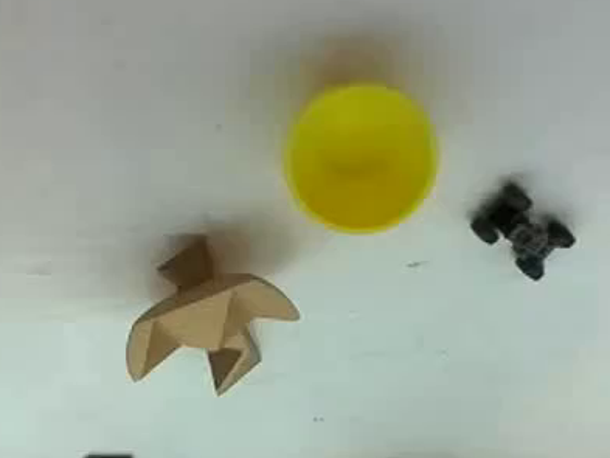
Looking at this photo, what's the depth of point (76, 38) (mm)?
465
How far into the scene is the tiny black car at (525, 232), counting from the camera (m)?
0.482
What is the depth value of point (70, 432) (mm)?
521
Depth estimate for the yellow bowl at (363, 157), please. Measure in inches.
18.2
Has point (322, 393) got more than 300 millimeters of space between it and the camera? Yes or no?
Yes
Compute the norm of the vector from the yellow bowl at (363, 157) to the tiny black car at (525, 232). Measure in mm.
77
